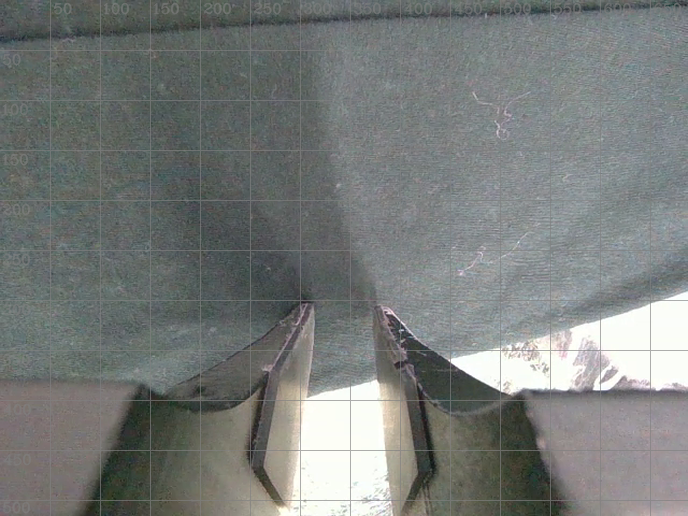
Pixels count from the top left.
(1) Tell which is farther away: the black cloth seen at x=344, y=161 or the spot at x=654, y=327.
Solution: The spot at x=654, y=327 is farther.
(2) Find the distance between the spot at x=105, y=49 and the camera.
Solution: Roughly 3.8 inches.
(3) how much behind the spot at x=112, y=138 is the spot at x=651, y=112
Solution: By about 1.7 inches.
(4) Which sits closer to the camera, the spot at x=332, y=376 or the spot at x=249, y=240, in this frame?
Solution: the spot at x=249, y=240
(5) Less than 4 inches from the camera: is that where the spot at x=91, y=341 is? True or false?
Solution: false
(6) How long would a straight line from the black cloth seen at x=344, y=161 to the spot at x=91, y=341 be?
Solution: ~3.9 inches
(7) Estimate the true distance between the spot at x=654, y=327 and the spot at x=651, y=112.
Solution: Around 5.5 inches.
